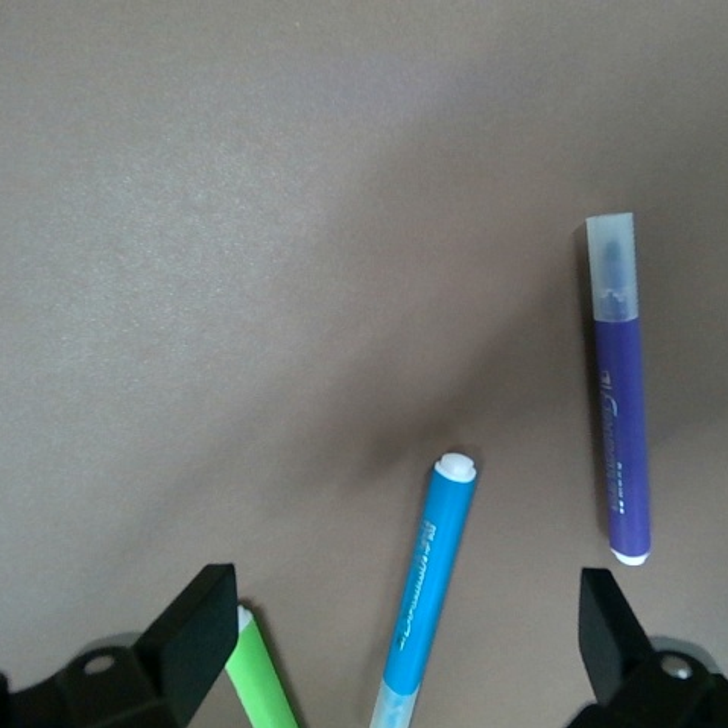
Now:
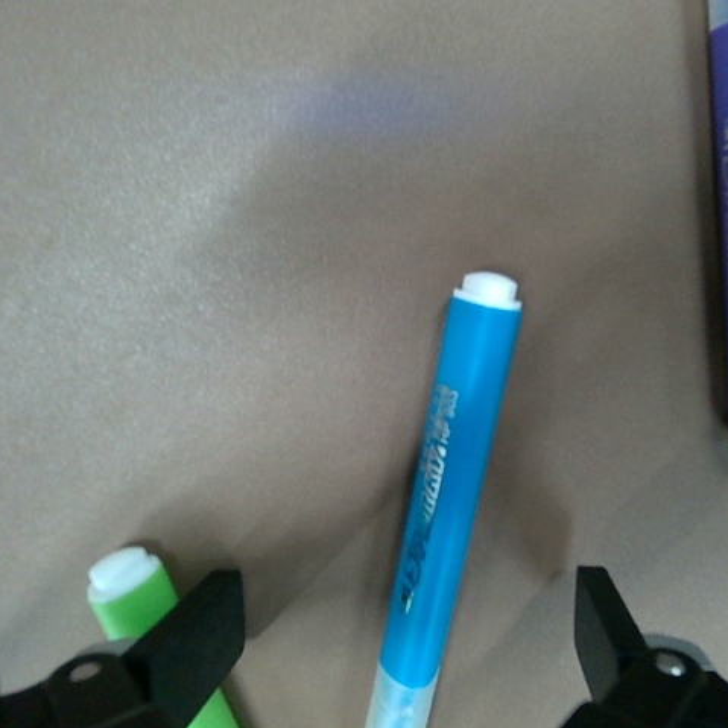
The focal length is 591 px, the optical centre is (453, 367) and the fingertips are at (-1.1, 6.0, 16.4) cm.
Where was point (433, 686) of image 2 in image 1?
[416, 693]
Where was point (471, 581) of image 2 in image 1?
[442, 628]
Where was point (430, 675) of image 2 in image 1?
[414, 687]
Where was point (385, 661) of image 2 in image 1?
[386, 677]
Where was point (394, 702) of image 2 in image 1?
[390, 703]
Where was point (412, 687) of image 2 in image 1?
[402, 694]
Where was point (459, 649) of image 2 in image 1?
[431, 667]
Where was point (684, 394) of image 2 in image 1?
[578, 508]
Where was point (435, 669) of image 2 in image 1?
[417, 683]
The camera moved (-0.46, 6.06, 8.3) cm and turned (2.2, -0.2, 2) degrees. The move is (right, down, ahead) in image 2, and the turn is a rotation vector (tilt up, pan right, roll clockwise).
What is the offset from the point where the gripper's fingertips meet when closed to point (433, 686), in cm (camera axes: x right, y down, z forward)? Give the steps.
Same point in image 1: (416, 693)
Lens distortion: small, but the shift is too small to rely on once the turn is undone
Depth: about 14.9 cm
Right of the camera = (x - centre x) * depth / focal length = (433 - 453) * 14.9 / 591 = -0.5 cm
Down from the camera = (y - centre y) * depth / focal length = (686 - 367) * 14.9 / 591 = 8.0 cm
From the fingertips = (right, down, depth) - fingertips = (-0.5, 8.0, 14.9) - (-1.1, 6.0, 16.4) = (0.6, 2.0, -1.5) cm
Between the fingers? no
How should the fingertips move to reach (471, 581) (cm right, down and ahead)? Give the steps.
Same point in image 1: (442, 628)
Lens distortion: small
Corrected for the turn = (442, 628) rotated by (-2.2, 0.2, -2) degrees = (454, 656)
Disparity in y = 656 - 581 = 75 px
Pixels from centre = 656 - 367 = 289 px
Depth = (focal length * move down - pixels from centre * move ahead) / disparity = (591 * 6.06 - 289 * 8.3) / 75 = (3581.46 - 2398.7) / 75 = 1182.76 / 75 = 15.8 cm
Right of the camera = (x - centre x) * depth / focal length = (471 - 453) * 15.8 / 591 = 0.5 cm
Down from the camera = (y - centre y) * depth / focal length = (581 - 367) * 15.8 / 591 = 5.7 cm
From the fingertips = (right, down, depth) - fingertips = (0.5, 5.7, 15.8) - (-1.1, 6.0, 16.4) = (1.6, -0.3, -0.6) cm
Between the fingers? yes
